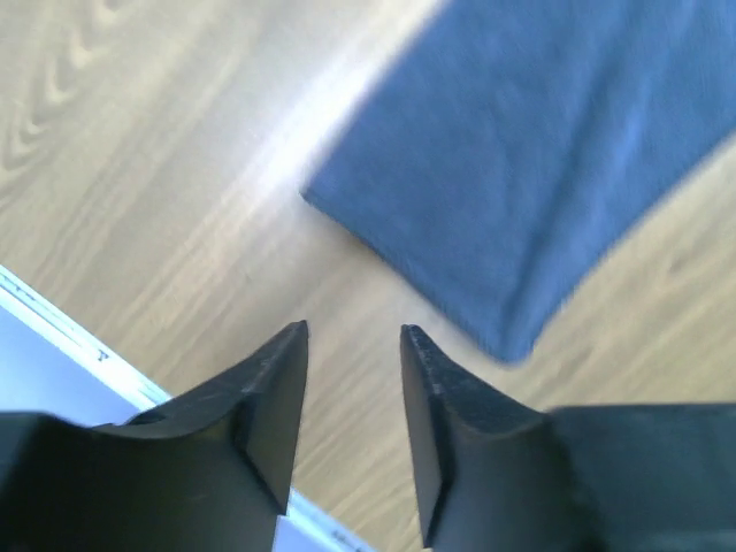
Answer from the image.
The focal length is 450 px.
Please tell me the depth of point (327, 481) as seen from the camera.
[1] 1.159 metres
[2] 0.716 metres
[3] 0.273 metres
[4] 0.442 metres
[3]
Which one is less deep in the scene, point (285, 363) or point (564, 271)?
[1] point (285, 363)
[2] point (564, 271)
[1]
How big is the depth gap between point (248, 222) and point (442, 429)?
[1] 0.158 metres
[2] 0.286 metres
[1]
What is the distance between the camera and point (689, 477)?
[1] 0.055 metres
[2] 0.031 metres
[2]
